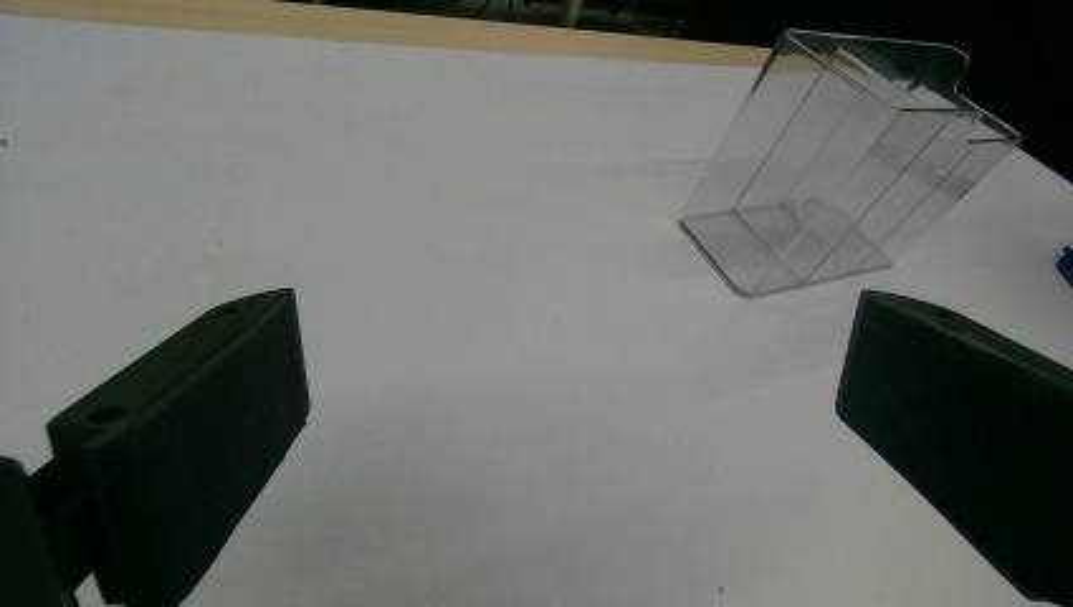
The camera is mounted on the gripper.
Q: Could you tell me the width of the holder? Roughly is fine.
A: 160 mm
